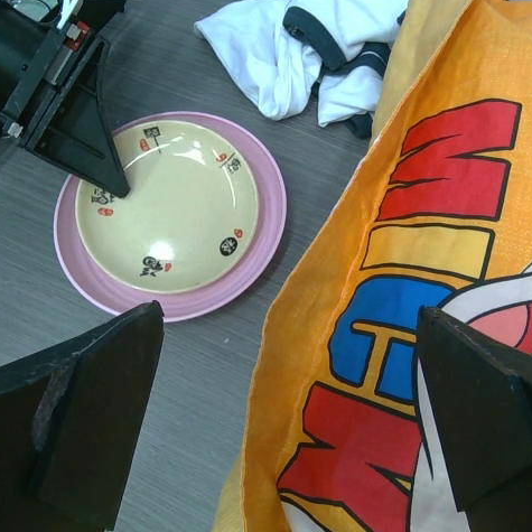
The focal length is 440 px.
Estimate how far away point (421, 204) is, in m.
0.234
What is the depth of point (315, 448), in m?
0.211
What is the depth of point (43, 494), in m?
0.079
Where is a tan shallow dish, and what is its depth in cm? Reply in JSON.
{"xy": [183, 229], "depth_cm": 39.1}
